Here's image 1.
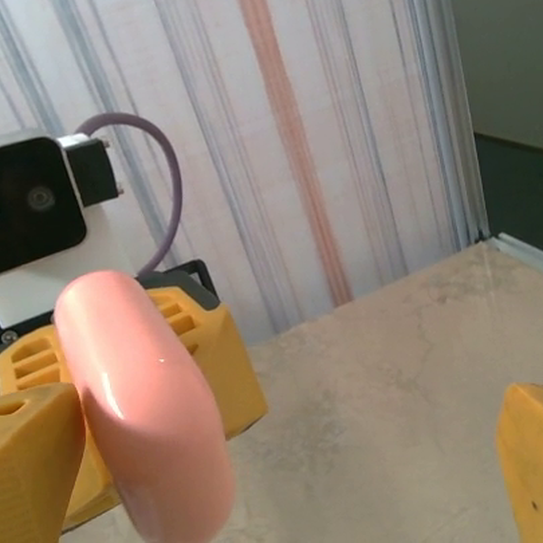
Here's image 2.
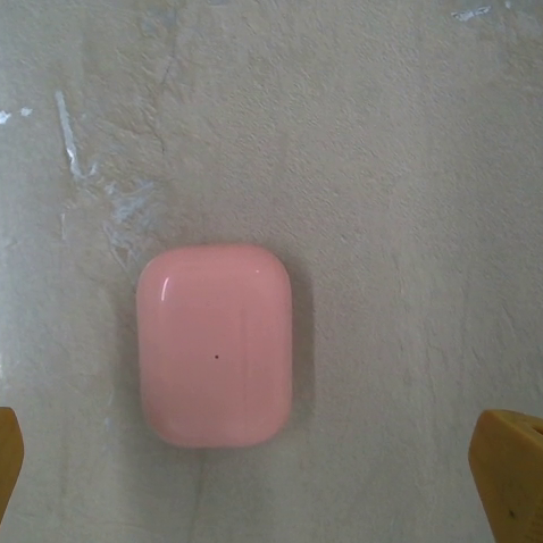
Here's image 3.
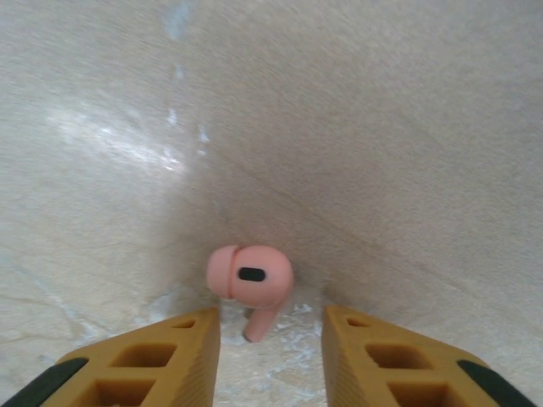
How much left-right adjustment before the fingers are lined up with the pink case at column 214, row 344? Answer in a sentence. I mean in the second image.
The arm's lateral step to align the jaws with the pink case at column 214, row 344 is 0.9 centimeters to the left.
